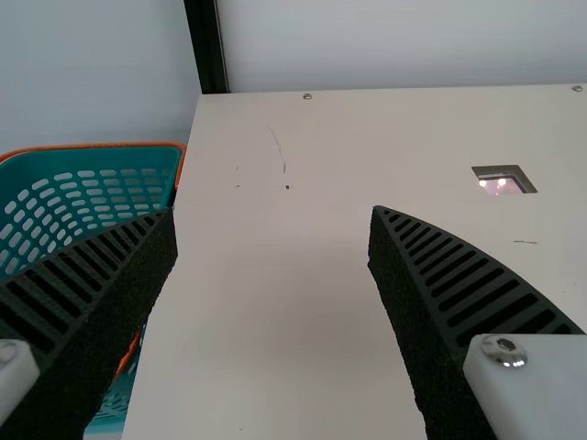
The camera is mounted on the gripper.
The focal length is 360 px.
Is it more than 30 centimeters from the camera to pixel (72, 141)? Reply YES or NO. YES.
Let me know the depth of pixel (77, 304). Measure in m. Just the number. 0.083
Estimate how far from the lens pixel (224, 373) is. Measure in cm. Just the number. 28.6
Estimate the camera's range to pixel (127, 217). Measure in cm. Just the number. 62.6
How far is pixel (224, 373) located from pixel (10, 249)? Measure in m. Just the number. 0.395
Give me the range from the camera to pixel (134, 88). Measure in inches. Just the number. 23.3
